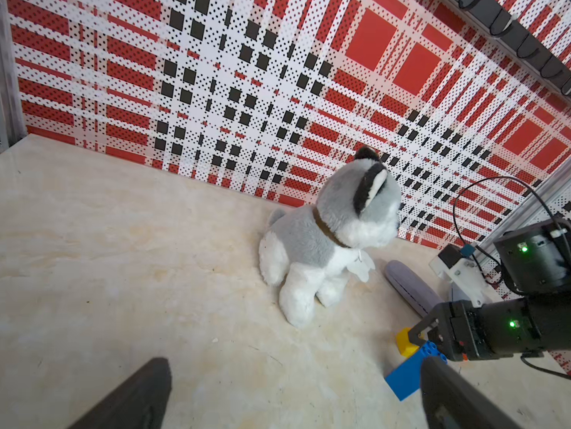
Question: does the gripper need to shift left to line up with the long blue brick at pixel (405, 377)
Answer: no

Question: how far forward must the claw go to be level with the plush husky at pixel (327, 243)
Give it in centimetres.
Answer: 23.5 centimetres

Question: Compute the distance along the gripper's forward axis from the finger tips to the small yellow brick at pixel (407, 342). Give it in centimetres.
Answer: 22.6 centimetres

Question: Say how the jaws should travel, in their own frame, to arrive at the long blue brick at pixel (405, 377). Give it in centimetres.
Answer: 15.0 centimetres right, then 24.1 centimetres down, then 16.0 centimetres forward

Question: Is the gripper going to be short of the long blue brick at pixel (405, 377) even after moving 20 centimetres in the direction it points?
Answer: no

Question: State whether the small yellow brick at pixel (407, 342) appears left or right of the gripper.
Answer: right

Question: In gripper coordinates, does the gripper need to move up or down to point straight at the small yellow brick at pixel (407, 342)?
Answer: down

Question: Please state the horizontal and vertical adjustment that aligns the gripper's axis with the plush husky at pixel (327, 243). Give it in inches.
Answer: 1.8 inches right, then 3.6 inches down

